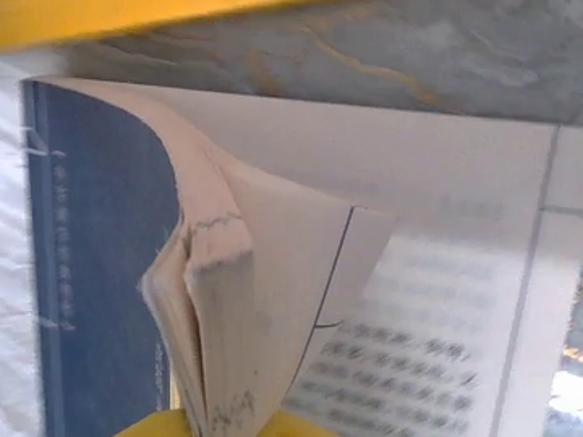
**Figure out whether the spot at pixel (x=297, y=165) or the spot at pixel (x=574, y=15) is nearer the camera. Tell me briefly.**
the spot at pixel (x=574, y=15)

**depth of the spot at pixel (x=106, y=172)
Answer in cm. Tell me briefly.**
Estimated at 15cm.

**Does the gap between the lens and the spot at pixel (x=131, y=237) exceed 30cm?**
No.

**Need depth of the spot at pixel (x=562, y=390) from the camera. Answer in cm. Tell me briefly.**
Its depth is about 14cm.

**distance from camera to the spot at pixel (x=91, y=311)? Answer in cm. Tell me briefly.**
Roughly 16cm.

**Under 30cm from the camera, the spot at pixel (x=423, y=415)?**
Yes.

